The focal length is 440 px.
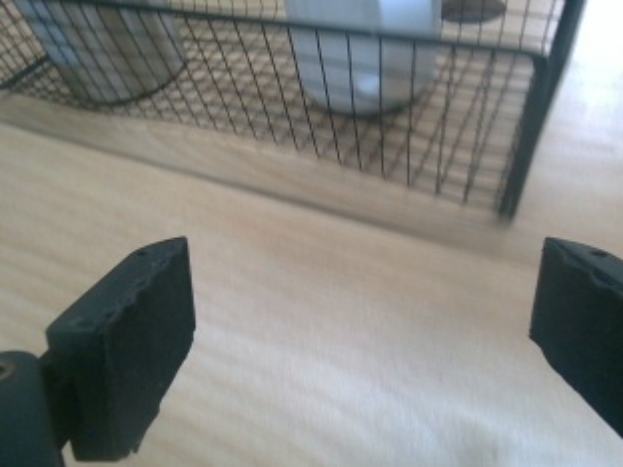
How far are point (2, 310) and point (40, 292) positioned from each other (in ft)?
0.06

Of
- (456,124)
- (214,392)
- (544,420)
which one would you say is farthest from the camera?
(456,124)

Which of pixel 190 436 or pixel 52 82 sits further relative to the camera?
pixel 52 82

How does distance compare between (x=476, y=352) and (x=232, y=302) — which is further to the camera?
(x=232, y=302)

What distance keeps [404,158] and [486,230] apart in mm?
59

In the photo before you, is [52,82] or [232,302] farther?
[52,82]

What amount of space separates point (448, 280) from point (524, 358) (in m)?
0.04

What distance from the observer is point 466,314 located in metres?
0.16

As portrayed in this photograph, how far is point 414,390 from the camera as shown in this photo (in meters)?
0.15

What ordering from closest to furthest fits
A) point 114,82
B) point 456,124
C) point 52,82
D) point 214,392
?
point 214,392 < point 456,124 < point 114,82 < point 52,82

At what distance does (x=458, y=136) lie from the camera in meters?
0.23

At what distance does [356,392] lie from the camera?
0.15m

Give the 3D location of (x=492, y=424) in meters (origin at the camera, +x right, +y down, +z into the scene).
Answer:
(0.059, 0.062, 0.139)

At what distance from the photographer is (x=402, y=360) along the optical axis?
0.16 meters

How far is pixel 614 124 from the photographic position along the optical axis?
21.4 cm

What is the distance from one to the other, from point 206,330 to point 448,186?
5.03 inches

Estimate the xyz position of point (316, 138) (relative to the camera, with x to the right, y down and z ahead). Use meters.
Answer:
(0.003, -0.053, 0.244)

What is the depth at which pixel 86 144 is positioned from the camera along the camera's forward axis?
0.28 m

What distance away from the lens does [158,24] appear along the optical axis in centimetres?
28.8

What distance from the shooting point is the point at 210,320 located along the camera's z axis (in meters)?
0.18

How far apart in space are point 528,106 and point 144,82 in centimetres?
24.6

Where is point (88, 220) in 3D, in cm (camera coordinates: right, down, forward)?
(-11.7, -0.7, 23.2)

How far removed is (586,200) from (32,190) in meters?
0.29
